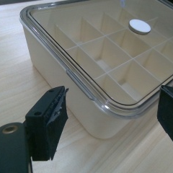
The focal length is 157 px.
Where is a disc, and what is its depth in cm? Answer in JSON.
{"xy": [139, 26], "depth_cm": 24.1}
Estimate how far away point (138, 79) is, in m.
0.249
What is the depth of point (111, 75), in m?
0.223
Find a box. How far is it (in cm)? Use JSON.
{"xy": [106, 119], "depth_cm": 15.3}
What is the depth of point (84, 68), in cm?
24.2
